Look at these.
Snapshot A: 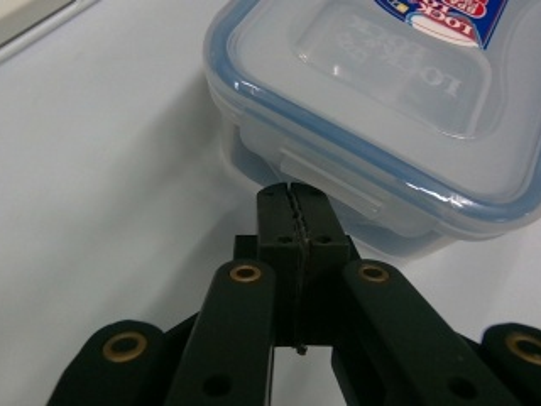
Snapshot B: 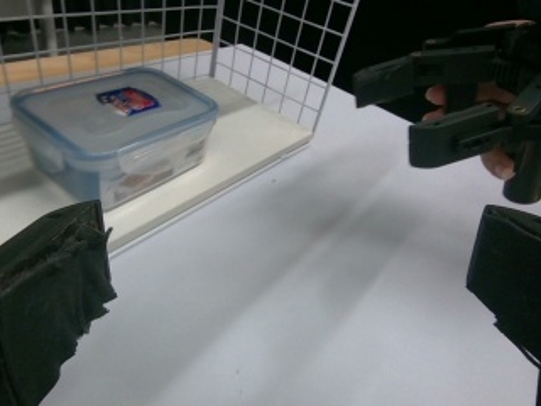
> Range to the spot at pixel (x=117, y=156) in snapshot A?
That's 13.1 cm.
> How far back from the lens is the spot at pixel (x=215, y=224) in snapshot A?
Approximately 12.5 cm.
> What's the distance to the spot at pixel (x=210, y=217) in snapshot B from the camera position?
Looks like 28.3 cm.
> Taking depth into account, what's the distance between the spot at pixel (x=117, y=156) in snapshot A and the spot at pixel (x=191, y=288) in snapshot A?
Close to 5.6 cm.
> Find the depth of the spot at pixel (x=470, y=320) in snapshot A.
Somewhere near 12.4 cm.
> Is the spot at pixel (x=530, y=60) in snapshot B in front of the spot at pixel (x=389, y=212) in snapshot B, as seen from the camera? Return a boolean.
True
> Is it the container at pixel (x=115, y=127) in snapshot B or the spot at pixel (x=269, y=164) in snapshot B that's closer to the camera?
The closer one is the container at pixel (x=115, y=127) in snapshot B.
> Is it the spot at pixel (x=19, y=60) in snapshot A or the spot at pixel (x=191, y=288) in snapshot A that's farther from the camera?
I think the spot at pixel (x=19, y=60) in snapshot A.
